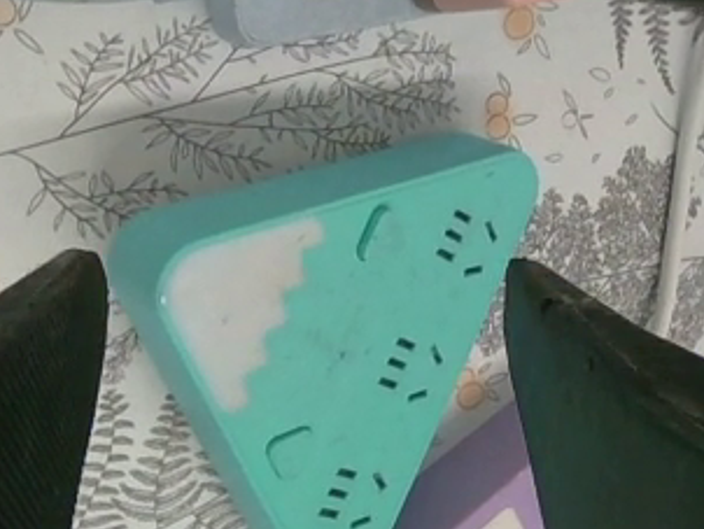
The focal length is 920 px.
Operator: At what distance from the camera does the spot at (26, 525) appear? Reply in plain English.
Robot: Close to 11 cm.
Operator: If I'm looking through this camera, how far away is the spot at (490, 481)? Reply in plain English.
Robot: The depth is 32 cm.
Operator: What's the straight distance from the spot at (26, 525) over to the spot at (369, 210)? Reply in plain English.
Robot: Close to 16 cm.
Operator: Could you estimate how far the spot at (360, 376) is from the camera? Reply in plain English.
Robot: Around 27 cm.
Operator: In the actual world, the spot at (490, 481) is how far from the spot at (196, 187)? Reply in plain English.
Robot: 14 cm or so.
